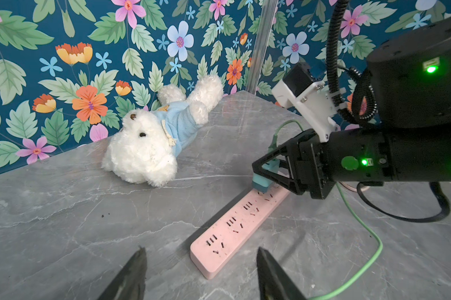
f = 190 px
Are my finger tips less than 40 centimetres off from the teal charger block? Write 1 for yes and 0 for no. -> 1
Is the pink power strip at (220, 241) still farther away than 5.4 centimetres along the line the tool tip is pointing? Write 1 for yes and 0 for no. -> 1
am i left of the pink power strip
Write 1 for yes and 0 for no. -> 1
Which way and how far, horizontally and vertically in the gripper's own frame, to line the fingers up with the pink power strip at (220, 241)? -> right: 2.2 centimetres, down: 13.9 centimetres
